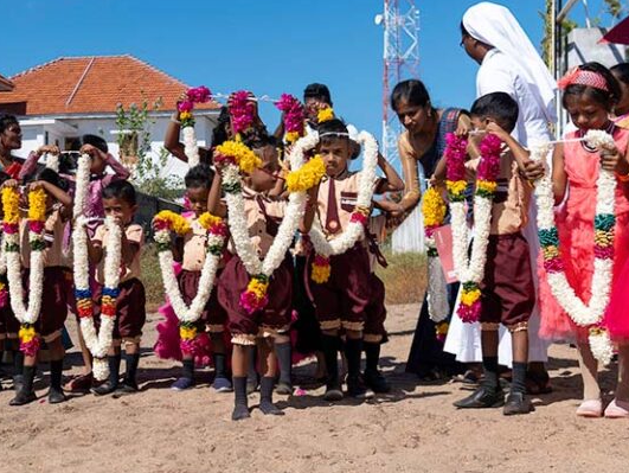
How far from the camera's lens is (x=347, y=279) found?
672 cm

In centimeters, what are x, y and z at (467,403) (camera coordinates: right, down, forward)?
(106, 116, 635)

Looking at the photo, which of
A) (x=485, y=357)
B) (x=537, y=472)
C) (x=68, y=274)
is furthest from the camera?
(x=68, y=274)

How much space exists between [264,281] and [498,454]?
6.61 ft

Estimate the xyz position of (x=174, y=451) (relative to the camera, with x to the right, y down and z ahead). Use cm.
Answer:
(-84, 129, 546)

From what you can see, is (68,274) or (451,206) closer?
(451,206)

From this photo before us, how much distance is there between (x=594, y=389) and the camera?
5.99 meters

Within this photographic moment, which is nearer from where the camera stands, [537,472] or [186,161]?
[537,472]

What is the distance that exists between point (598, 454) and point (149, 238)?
15.5 m

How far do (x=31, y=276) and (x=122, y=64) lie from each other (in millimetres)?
39267

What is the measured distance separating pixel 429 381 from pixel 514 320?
5.53 feet

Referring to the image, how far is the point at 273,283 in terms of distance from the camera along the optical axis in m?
6.46

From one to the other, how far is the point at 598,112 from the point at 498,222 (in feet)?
3.23

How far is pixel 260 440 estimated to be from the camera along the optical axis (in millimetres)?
5627

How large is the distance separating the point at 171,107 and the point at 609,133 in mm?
36439

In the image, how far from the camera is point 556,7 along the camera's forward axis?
536 inches

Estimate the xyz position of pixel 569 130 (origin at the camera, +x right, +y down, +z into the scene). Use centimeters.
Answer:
(176, -73, 635)

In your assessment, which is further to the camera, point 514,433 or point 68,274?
point 68,274

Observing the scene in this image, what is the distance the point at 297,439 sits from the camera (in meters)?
5.61

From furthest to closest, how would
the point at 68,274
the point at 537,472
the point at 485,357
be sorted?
the point at 68,274 → the point at 485,357 → the point at 537,472

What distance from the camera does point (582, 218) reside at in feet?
19.8

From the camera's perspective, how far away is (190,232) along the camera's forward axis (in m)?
7.66

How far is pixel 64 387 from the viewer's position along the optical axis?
307 inches
